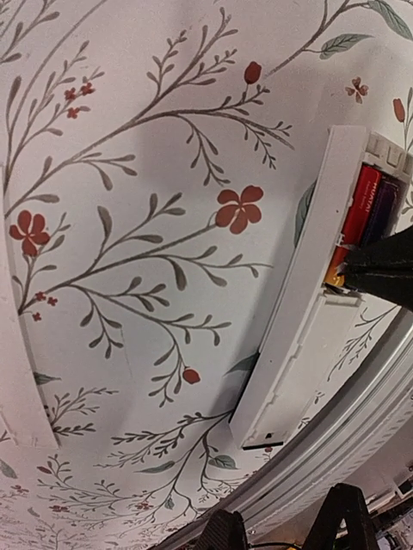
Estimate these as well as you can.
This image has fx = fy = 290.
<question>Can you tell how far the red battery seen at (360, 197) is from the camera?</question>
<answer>About 8.5cm from the camera.</answer>
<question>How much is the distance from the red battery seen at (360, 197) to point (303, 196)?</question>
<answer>2.3cm or so.</answer>
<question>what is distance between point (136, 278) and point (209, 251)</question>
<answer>approx 2.8cm</answer>
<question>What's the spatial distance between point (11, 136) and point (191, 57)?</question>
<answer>6.3cm</answer>
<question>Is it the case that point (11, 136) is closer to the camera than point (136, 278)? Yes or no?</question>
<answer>Yes.</answer>
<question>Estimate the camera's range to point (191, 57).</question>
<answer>Roughly 7.5cm from the viewpoint.</answer>
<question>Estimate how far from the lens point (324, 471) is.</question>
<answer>22.6cm.</answer>
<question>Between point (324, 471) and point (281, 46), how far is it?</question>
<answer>About 32.3cm, straight-line.</answer>
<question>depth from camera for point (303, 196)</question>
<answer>I'd say 10.4cm.</answer>
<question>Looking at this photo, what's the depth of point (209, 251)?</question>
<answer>Roughly 10.5cm from the viewpoint.</answer>
